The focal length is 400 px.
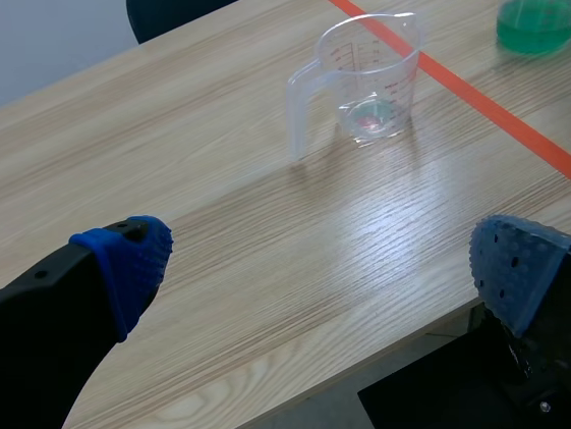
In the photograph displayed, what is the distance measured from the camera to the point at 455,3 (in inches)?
19.84

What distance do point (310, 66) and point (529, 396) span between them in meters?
0.405

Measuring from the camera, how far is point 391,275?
0.992 feet

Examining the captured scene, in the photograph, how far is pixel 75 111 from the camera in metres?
0.557

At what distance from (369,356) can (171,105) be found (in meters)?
0.391

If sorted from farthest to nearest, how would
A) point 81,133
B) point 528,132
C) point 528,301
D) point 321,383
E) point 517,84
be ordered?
point 81,133, point 517,84, point 528,132, point 321,383, point 528,301

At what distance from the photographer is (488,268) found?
10.2 cm

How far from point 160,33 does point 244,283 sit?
1.663 feet

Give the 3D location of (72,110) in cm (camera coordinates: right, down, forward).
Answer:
(-29.8, -14.6, 56.0)

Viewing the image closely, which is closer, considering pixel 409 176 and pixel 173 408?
pixel 173 408

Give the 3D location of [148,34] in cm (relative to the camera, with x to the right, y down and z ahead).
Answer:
(-22.1, -29.1, 64.5)

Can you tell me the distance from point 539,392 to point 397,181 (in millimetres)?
282

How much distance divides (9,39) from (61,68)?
11.0 cm

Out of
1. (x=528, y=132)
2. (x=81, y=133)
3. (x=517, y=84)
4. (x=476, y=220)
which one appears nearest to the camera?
(x=476, y=220)

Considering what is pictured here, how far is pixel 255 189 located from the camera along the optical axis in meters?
0.389

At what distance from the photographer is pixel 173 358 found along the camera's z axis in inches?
11.93

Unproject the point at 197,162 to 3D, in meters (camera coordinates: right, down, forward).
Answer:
(-0.094, -0.056, 0.432)

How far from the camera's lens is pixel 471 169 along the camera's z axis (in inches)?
13.52

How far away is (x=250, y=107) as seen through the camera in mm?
469

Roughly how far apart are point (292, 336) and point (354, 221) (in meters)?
0.110

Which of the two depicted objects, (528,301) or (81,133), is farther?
(81,133)

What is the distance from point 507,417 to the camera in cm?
41.2
